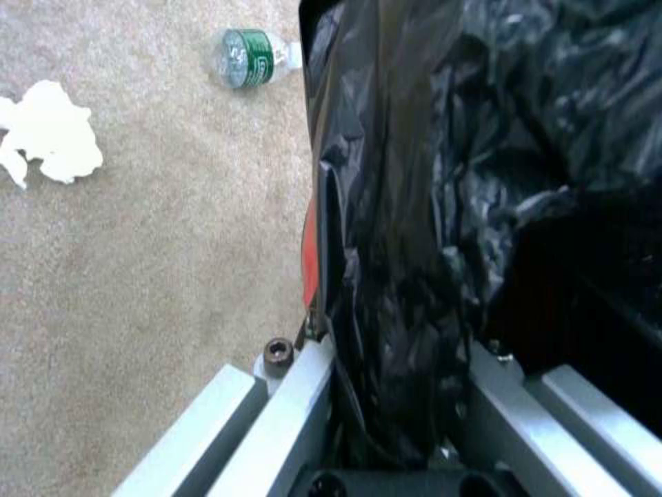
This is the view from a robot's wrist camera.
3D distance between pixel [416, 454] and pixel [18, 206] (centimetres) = 38
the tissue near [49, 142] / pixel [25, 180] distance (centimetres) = 3
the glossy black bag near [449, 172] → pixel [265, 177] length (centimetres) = 44
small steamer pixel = No small steamer visible.
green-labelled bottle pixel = [252, 56]
